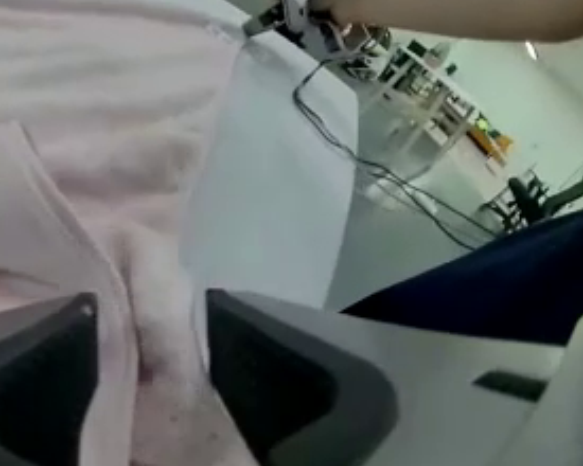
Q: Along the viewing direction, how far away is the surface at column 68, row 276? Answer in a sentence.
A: The camera depth at the surface at column 68, row 276 is 11.3 cm.
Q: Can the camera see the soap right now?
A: no
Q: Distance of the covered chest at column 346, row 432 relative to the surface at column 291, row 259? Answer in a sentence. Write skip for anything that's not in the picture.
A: skip
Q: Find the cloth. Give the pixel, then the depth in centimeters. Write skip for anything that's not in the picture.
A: column 37, row 111, 15.0 cm
